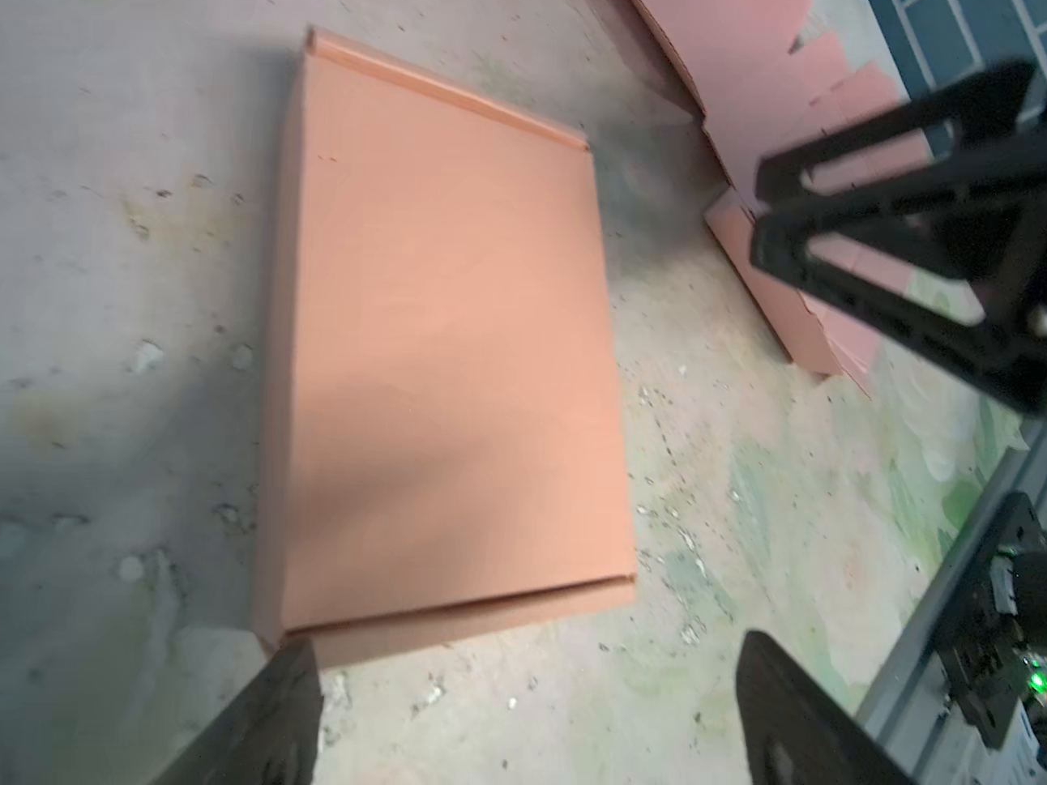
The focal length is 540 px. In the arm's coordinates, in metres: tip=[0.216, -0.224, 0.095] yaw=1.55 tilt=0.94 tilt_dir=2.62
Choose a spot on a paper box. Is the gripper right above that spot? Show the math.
Paper box: pixel (444, 503)
Where the gripper would land: (411, 629)
Error right in the picture ≈ 0.007 m
Error up in the picture ≈ 0.027 m
Picture right, in the arm's axes = (cos(yaw), sin(yaw)) = (cos(1.55), sin(1.55)) = (0.021, 1.000)
Picture up, in the arm's axes = (-sin(yaw), cos(yaw)) = (-1.000, 0.021)
Move = error right × picture right + error up × picture up = 0.007 × (0.021, 1.000) + 0.027 × (-1.000, 0.021) = (-0.027, 0.008) m
Goal = tip + move = (0.216, -0.224) + (-0.027, 0.008) = (0.189, -0.216) m
Distance to move = √((-0.027)² + 0.008²) = 0.028 m
Lined up (within 0.02 m)? 0.028 ≥ 0.02, so no
